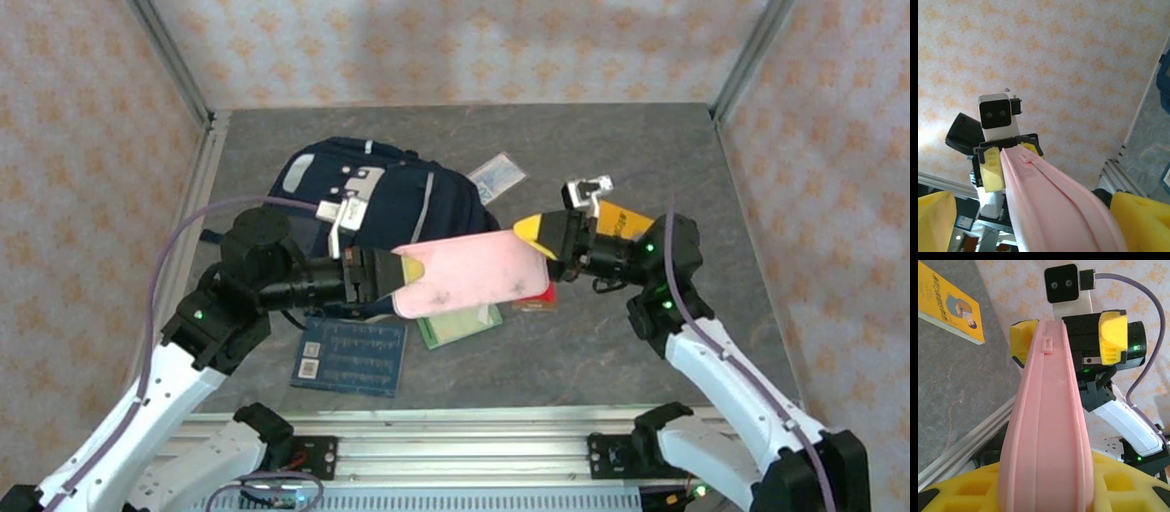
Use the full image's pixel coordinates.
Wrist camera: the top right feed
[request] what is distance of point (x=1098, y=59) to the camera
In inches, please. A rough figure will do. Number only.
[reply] 29
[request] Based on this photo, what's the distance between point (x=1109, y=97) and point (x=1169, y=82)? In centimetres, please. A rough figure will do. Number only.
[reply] 31
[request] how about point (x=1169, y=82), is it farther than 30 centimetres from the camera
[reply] yes
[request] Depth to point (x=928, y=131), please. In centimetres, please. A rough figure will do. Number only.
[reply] 79
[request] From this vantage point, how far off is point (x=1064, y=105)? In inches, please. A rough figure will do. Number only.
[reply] 30
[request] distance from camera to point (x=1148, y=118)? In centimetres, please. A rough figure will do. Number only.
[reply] 62
